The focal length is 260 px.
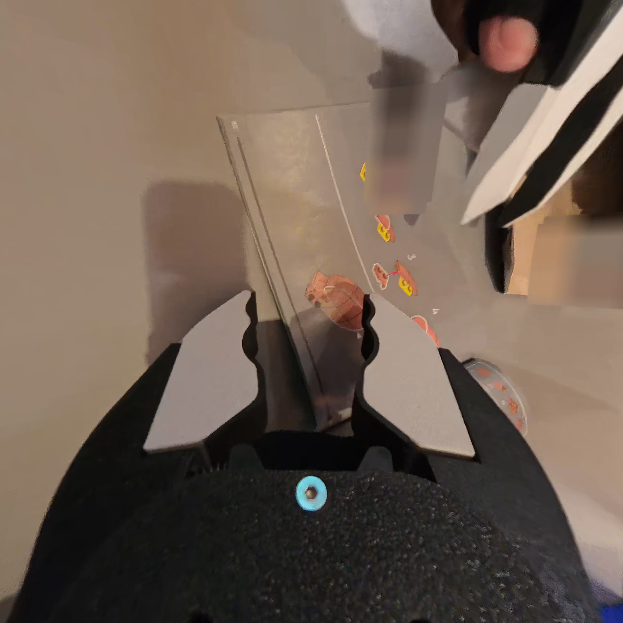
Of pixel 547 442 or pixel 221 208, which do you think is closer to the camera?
pixel 221 208

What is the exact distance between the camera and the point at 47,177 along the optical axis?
0.119 metres

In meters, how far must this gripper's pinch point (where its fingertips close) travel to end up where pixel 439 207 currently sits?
0.122

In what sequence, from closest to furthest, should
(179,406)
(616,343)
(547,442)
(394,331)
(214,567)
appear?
(214,567), (179,406), (394,331), (547,442), (616,343)

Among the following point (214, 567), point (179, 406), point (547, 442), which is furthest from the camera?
point (547, 442)

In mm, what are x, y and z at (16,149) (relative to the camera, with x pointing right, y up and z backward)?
(-130, 72, -115)

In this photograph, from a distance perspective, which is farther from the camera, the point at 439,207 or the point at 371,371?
the point at 439,207

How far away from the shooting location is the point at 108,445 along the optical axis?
0.060 metres

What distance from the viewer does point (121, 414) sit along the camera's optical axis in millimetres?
67

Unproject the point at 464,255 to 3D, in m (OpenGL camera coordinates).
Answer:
(0.114, 0.042, -0.195)

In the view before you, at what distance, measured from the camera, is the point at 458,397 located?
74 millimetres

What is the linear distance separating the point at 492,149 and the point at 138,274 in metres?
0.173

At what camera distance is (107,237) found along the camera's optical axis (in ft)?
0.413

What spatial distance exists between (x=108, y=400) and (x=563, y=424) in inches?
13.41

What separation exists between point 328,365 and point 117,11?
0.207 m

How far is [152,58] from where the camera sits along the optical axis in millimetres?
132

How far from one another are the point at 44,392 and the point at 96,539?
110 millimetres

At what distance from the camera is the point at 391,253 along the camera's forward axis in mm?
172

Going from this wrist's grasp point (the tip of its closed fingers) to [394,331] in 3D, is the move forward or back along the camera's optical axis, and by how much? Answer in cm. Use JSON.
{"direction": "back", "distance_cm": 4.4}

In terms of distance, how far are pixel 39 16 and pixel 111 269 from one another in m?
0.116

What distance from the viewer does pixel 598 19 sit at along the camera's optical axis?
0.266 ft

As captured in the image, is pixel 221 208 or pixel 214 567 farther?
pixel 221 208

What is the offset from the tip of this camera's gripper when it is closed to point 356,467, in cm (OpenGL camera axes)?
(2.6, -9.6, -0.2)

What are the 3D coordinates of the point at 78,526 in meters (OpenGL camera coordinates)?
(-0.043, -0.039, -0.048)

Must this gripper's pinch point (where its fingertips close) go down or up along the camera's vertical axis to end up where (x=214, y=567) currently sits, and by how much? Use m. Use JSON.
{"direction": "down", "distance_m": 0.049}

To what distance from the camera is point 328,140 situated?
16.0 cm

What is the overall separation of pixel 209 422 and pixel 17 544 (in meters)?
0.137
